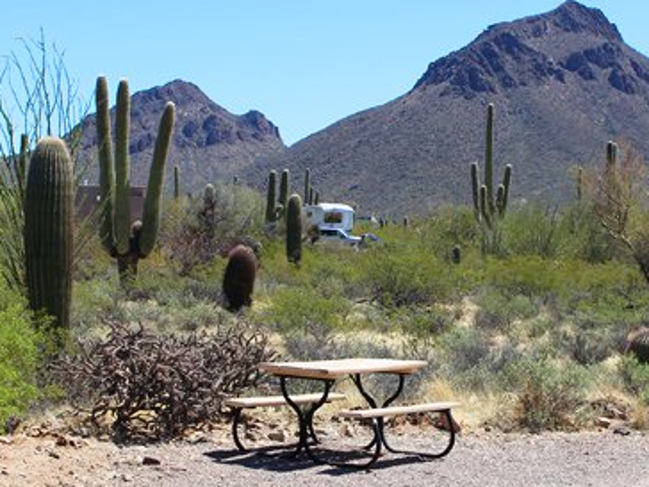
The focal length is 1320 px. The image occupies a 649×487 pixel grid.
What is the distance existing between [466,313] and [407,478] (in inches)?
701

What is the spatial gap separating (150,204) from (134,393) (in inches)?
621

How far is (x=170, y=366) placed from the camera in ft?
39.0

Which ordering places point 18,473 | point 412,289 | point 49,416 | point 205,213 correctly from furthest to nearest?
point 205,213 → point 412,289 → point 49,416 → point 18,473

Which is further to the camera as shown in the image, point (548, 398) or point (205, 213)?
point (205, 213)

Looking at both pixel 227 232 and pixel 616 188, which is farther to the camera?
pixel 227 232

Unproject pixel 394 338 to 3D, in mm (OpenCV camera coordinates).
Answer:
(1200, 1607, 22386)

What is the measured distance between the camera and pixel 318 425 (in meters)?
12.9

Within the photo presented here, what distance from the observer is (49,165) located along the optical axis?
13.4 metres

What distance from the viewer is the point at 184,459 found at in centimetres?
1085

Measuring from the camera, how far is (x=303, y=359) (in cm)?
1709

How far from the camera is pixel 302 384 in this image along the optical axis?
14429 millimetres

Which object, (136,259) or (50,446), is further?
(136,259)

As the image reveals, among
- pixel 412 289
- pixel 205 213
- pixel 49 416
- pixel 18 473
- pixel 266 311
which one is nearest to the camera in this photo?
pixel 18 473

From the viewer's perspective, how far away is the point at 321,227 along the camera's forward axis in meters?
63.7

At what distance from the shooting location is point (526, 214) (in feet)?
137

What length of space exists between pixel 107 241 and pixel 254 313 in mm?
5485

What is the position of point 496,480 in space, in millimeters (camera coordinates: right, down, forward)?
(1347, 1855, 10293)

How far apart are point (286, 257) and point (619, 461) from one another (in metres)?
25.4

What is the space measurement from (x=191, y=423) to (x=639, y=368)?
5.92 m

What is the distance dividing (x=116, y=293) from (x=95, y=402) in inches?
566

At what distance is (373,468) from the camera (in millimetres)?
10711

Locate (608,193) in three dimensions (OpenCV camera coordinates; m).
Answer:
(6.70, -1.18, 30.79)
